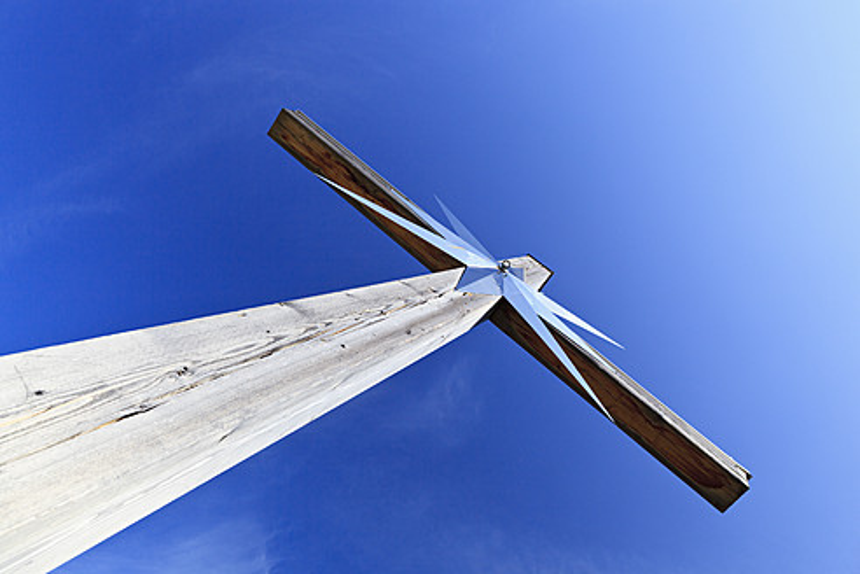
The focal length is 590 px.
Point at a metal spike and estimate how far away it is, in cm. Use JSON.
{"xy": [422, 231], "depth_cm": 237.0}
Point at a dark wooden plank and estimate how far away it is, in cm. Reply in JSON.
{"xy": [598, 377], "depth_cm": 244.8}
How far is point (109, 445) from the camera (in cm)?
90.8
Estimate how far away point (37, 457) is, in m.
0.850
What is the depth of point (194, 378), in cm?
104.6
